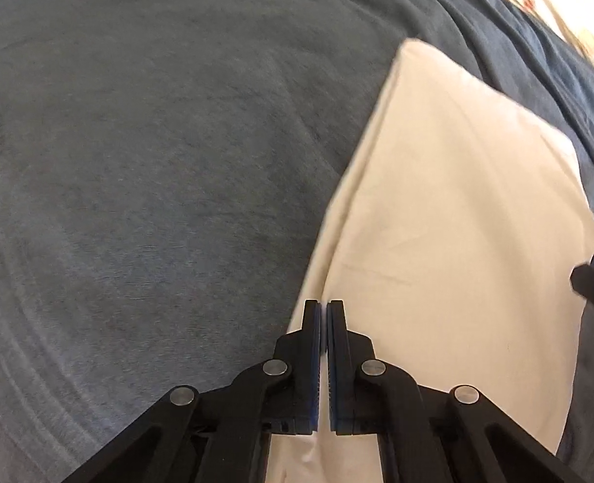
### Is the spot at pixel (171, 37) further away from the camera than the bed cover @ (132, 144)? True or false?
True

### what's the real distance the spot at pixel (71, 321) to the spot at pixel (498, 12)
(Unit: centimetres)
59.3 cm or so.

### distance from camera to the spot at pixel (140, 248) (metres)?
0.137 m from the camera.

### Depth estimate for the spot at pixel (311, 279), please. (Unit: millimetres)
The camera is 143 mm from the spot at pixel (311, 279).

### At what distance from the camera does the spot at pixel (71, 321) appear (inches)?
Somewhere near 4.7 in.

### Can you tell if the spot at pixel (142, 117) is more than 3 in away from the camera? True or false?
True

